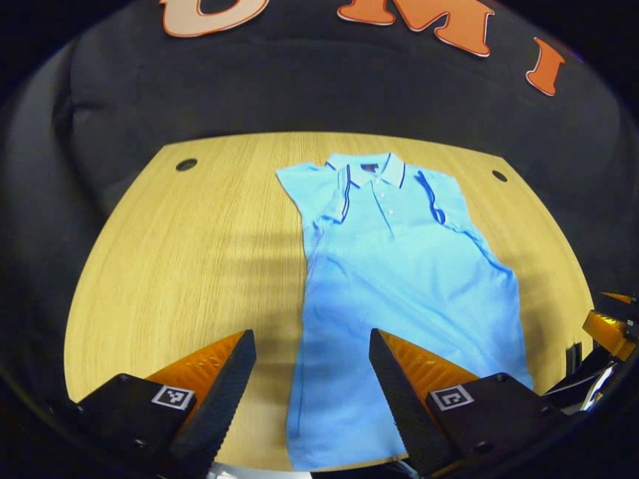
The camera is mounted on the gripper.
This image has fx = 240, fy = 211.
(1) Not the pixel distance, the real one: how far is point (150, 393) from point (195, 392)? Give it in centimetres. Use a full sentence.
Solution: Point (150, 393) and point (195, 392) sit about 2.1 centimeters from each other.
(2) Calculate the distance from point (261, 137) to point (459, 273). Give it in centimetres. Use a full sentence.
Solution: Between point (261, 137) and point (459, 273), the distance is 59.0 centimeters.
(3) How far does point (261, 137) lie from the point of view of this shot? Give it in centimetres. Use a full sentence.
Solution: Point (261, 137) is at a depth of 57.6 centimeters.
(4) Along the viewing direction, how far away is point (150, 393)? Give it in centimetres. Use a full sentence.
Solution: The camera is separated from point (150, 393) by 5.4 centimeters.
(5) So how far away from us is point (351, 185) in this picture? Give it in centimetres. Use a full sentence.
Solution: Point (351, 185) has a depth from the camera of 43.8 centimeters.
